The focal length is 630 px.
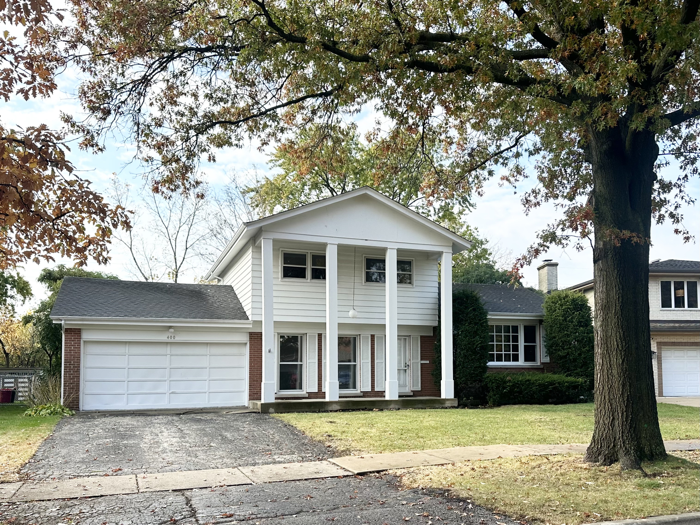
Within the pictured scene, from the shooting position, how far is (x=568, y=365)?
23219 millimetres

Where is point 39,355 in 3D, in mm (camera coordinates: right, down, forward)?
(-15875, 4761, 32000)

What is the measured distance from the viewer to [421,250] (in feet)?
69.8

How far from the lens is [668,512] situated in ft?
22.8

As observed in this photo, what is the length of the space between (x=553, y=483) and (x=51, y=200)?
7.46 metres

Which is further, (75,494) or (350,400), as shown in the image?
(350,400)

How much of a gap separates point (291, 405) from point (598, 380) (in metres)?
10.4

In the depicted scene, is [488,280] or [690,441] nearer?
[690,441]

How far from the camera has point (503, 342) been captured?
82.4 ft

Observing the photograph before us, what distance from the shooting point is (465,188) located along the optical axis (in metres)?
14.5

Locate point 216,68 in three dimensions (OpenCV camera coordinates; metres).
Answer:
(-2.53, -3.66, 11.82)

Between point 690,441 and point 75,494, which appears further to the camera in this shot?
point 690,441

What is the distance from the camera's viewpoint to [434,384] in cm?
2262

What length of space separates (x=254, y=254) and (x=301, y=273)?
178 cm

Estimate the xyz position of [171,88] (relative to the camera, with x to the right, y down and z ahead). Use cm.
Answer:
(-341, -332, 1194)

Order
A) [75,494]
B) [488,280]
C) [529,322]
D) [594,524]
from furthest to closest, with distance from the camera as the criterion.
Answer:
1. [488,280]
2. [529,322]
3. [75,494]
4. [594,524]

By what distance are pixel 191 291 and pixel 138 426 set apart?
8.55m

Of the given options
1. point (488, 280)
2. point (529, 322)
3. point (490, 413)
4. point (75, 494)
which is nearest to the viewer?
point (75, 494)

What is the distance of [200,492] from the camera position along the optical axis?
8000mm

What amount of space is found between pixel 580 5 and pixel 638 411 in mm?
6009

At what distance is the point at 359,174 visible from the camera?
3400 centimetres

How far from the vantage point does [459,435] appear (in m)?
13.1

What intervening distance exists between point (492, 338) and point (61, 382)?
15658mm
